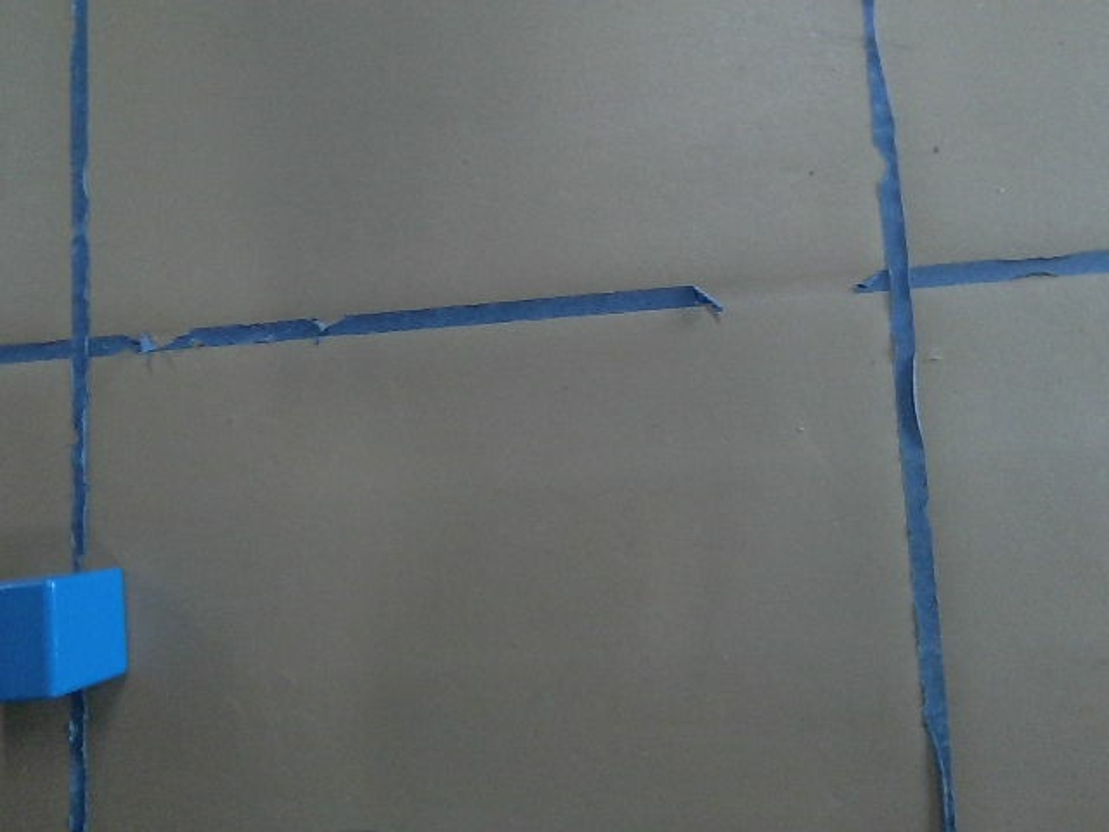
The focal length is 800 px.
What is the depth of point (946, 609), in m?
0.343
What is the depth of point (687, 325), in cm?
36.7
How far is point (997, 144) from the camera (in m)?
0.357
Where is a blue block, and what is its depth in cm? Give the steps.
Position in the image: (63, 623)
Edges: (59, 575), (65, 694)
Apparent size = sqrt((65 - 59)**2 + (694 - 575)**2) = 119 px
True size ~ 5.1 cm
Depth = focal length * true size / apparent size = 800 * 5.1 / 119 = 34.3 cm
